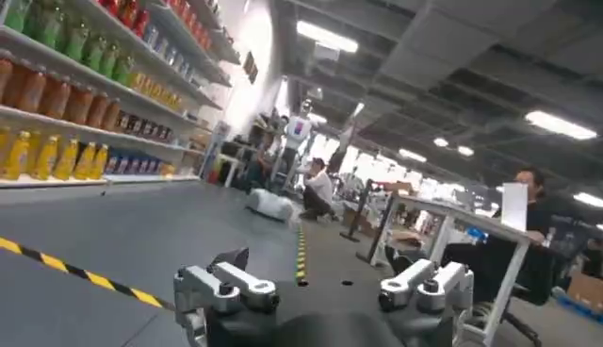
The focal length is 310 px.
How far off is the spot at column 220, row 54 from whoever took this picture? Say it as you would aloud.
Fourteen feet
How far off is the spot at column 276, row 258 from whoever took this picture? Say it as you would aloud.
Eight feet
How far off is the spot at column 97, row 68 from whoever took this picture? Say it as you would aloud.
Six feet
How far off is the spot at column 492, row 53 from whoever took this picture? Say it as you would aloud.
Sixteen feet
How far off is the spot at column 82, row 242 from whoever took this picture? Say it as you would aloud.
Five feet
